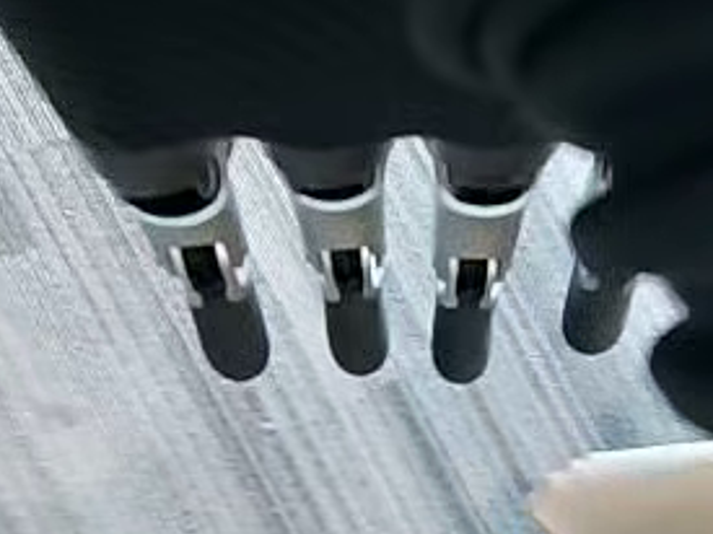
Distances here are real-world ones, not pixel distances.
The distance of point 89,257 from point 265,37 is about 0.53 meters.
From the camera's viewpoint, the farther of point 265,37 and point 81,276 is point 81,276.
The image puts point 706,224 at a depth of 0.06 meters.
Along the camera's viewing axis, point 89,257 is 0.58 meters out.
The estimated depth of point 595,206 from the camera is 0.07 meters.
